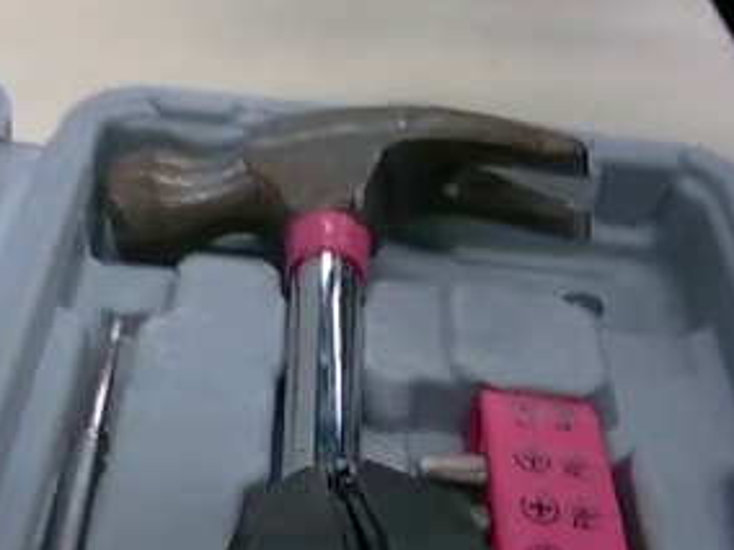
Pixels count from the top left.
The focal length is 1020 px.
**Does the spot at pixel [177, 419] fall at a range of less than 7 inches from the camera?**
Yes.

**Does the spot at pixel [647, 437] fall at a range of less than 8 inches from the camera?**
Yes.

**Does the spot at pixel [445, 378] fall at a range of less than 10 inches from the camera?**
Yes.

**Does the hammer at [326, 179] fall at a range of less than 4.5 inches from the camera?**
No.

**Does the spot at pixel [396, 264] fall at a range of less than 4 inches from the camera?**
No.

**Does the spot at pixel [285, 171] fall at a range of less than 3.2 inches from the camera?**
No.

